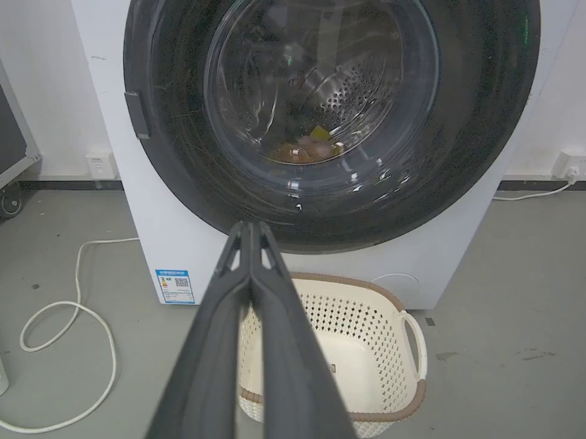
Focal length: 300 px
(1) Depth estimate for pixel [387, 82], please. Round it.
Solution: 17 inches
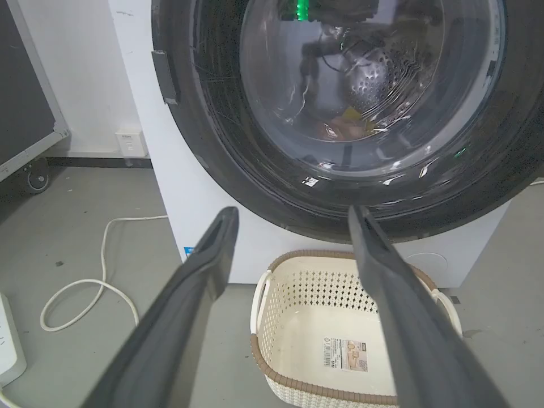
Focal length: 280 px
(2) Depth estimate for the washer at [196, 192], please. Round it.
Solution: 19 inches
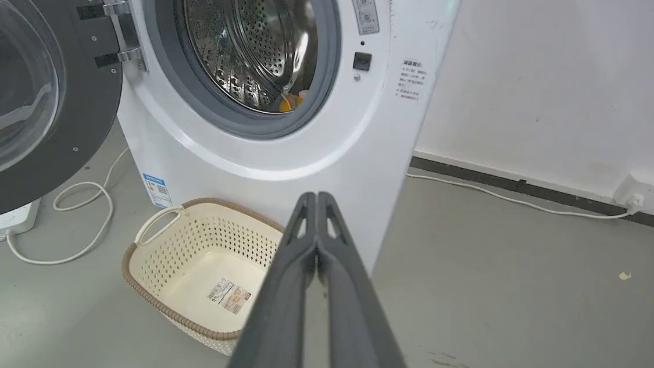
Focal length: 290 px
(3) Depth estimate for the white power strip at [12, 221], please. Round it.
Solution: 26 inches
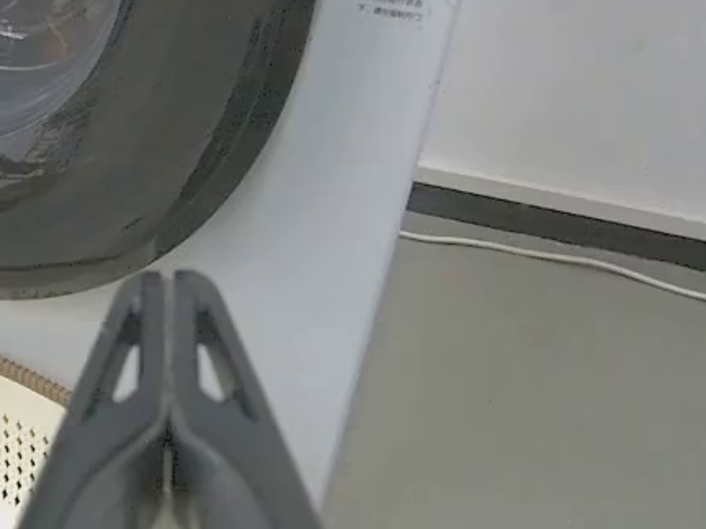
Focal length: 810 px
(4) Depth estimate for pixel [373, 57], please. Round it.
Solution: 16 inches
